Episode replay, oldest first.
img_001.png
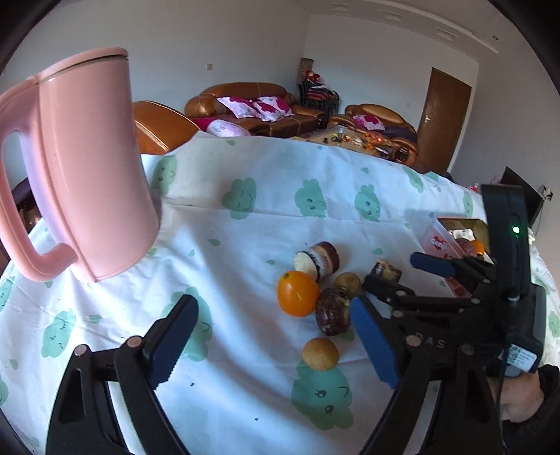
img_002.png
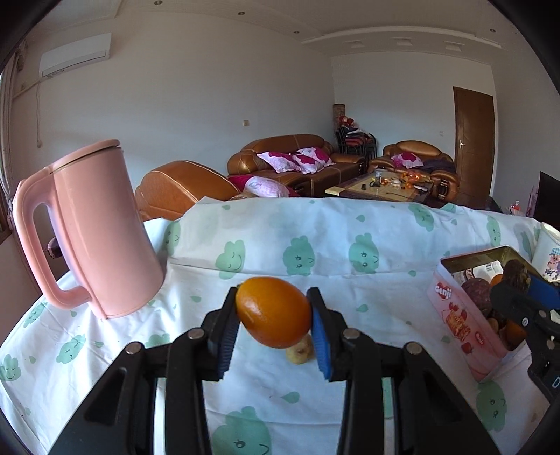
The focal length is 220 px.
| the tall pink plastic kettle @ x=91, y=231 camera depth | 175 mm |
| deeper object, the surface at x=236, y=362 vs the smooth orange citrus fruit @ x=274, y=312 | the surface at x=236, y=362 |
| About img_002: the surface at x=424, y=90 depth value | 2518 mm |
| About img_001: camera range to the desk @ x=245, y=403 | 111 mm |
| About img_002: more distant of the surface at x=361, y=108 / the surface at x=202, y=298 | the surface at x=361, y=108 |
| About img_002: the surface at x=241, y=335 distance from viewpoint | 197 mm |
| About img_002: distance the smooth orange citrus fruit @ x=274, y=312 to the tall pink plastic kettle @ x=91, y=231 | 224 mm |
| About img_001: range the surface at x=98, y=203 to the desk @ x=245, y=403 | 195 mm |
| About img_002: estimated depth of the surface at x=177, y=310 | 215 mm |
